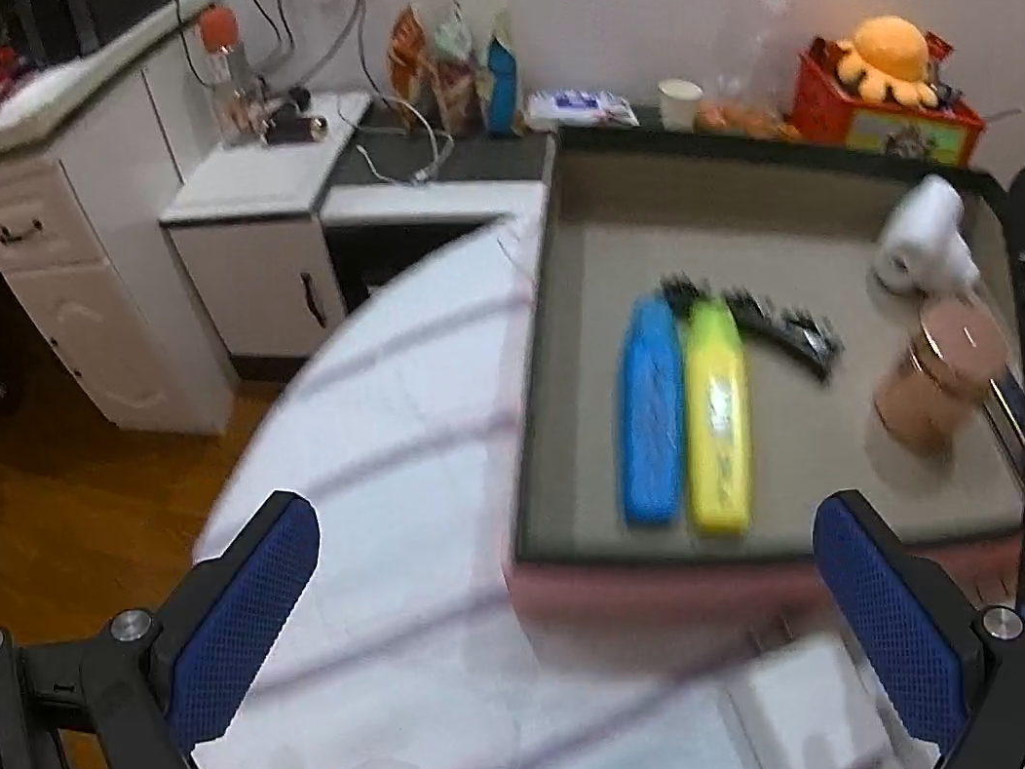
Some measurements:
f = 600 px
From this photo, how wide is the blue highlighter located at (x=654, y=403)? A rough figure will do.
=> 0.03 meters
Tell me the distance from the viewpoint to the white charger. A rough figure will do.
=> 0.15 meters
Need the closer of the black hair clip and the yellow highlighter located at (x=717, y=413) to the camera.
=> The yellow highlighter
